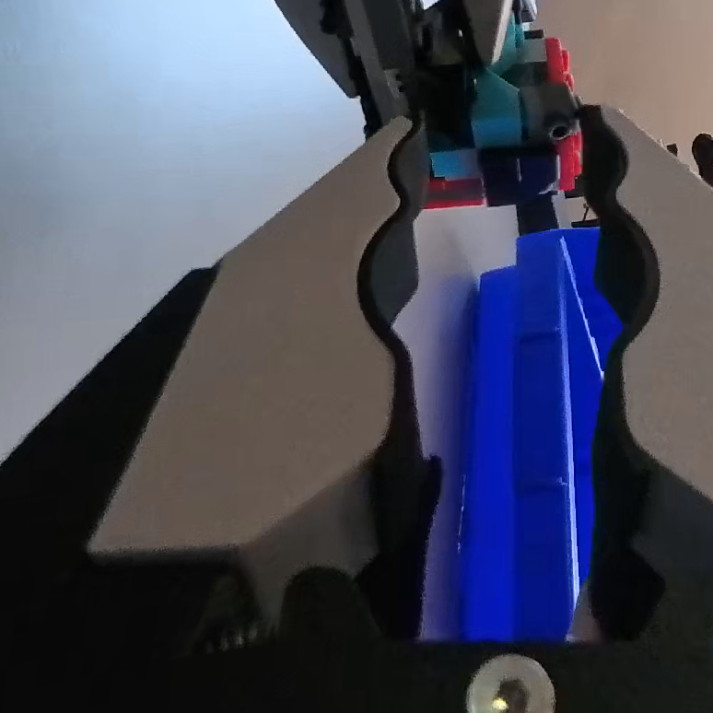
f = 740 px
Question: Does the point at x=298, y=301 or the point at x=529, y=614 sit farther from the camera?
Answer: the point at x=529, y=614

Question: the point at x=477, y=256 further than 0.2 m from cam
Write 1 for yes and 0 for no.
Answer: 1

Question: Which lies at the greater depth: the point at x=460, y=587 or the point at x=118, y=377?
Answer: the point at x=460, y=587

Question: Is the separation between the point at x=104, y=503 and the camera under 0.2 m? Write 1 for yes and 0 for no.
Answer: 1

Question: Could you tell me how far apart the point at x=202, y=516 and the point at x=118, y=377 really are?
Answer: 0.021 m

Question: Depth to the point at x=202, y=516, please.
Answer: 0.074 m

